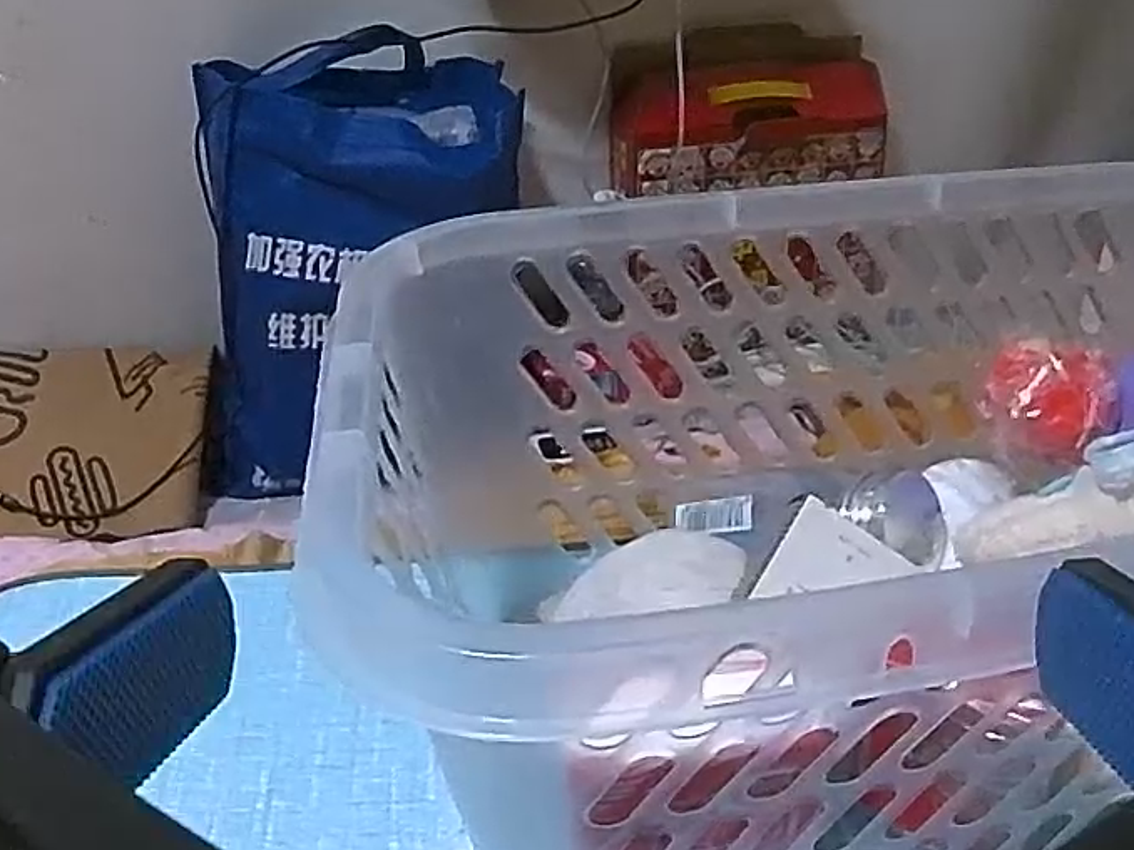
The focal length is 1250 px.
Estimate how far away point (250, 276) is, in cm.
93.1
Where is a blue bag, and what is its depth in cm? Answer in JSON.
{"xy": [320, 161], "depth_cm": 91.1}
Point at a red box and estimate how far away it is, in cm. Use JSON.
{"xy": [766, 122], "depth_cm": 111.7}
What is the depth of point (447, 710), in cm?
19.4
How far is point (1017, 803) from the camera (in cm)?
24.7
